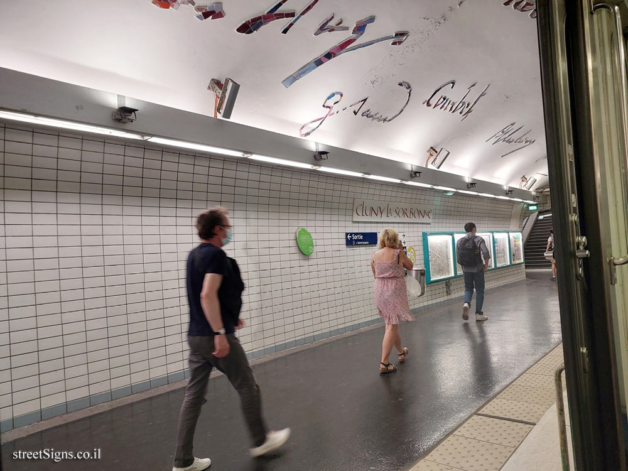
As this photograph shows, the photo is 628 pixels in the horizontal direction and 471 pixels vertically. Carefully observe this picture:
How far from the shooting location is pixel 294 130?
5945mm

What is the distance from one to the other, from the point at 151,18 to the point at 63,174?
5.86 feet

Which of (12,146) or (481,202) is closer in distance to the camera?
(12,146)

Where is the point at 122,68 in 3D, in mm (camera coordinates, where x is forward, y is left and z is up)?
(4086, 1963, 1712)

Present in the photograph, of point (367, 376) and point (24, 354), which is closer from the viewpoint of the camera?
point (24, 354)

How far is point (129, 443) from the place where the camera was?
332 centimetres

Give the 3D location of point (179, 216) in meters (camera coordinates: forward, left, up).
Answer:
(5.12, 1.72, 0.25)

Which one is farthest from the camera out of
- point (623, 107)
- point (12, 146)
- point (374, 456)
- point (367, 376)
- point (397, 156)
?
point (397, 156)

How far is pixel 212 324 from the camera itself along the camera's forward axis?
2.80 metres

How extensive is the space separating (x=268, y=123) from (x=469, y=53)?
3.09 meters

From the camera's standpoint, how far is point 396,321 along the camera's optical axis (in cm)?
473

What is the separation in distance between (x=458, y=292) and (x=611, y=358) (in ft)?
30.7

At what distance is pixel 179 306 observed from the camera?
5016mm

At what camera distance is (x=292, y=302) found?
6.30 m

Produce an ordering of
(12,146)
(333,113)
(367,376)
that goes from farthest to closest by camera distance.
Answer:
1. (333,113)
2. (367,376)
3. (12,146)

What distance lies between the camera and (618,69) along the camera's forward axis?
2.17 meters

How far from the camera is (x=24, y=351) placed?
3.80m

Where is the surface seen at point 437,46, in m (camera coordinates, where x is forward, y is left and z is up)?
(5.50, -1.70, 2.60)

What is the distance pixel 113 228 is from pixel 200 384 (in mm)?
2464

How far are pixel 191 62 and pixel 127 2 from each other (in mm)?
914

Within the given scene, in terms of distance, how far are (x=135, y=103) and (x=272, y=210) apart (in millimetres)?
2689

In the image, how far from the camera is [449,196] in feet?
34.1

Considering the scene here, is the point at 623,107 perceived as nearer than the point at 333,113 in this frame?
Yes
